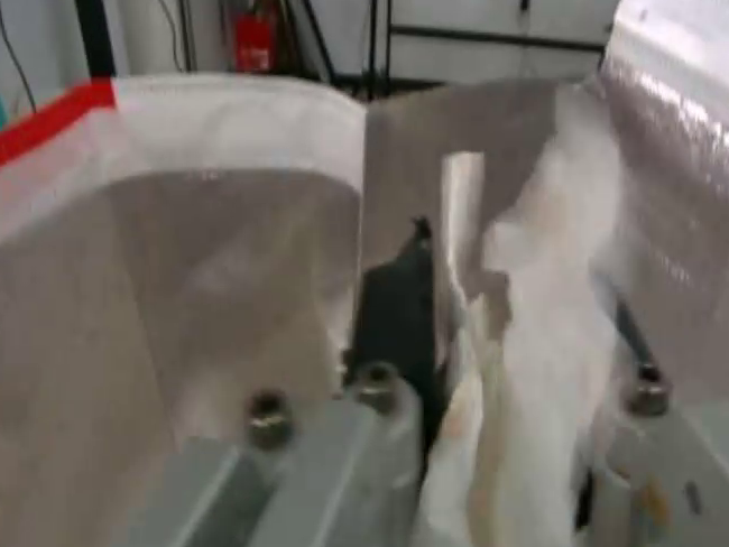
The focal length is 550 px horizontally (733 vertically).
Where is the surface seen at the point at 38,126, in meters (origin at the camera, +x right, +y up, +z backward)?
(-0.106, 0.037, -0.194)

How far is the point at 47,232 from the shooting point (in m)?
0.200

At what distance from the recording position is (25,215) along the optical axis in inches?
7.60

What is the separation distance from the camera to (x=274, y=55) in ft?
8.993

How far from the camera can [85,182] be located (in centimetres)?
20.7

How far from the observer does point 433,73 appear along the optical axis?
298.5cm

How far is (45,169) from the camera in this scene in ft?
0.643

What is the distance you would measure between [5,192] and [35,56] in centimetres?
110.9

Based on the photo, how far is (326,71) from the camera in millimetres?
2828

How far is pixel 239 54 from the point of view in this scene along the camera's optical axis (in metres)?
2.667

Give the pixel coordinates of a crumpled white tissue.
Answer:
(523, 379)

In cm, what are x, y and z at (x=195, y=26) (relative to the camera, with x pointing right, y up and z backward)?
(-57.3, 63.9, -195.8)
